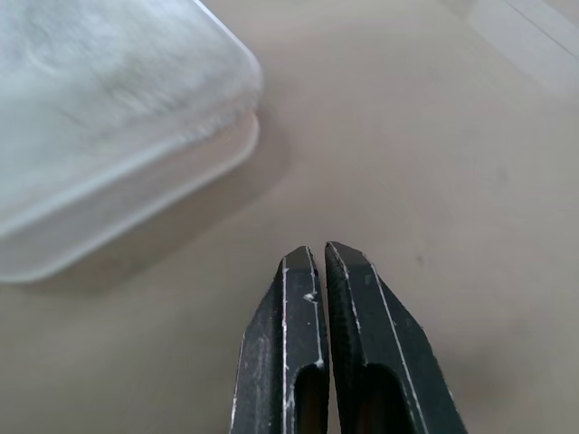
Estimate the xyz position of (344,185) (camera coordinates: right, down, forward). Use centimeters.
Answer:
(2.0, -1.0, 11.9)

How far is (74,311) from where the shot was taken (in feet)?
0.32

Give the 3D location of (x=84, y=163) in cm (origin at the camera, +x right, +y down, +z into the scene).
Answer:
(-5.4, -1.4, 9.6)

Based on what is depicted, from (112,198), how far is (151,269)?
0.02 m

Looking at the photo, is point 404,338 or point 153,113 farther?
point 153,113

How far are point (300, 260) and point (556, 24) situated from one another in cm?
20.1

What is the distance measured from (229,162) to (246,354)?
0.07 m

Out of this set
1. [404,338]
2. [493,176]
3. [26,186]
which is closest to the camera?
[404,338]

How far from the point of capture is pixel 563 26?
182 millimetres

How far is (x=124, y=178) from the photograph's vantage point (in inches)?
3.91

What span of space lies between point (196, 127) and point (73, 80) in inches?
1.55

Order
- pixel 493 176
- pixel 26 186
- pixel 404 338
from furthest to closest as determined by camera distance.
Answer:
1. pixel 493 176
2. pixel 26 186
3. pixel 404 338

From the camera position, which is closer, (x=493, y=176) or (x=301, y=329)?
(x=301, y=329)

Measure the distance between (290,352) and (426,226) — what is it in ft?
0.24

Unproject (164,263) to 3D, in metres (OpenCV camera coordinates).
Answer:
(-0.035, 0.014, 0.103)

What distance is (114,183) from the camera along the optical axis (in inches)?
3.86

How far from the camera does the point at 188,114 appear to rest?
0.10 metres

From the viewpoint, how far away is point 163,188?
0.11 meters

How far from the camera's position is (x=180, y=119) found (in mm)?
103

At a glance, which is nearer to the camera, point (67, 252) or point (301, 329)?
point (301, 329)

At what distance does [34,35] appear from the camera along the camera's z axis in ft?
0.36

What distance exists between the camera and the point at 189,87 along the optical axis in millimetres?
106
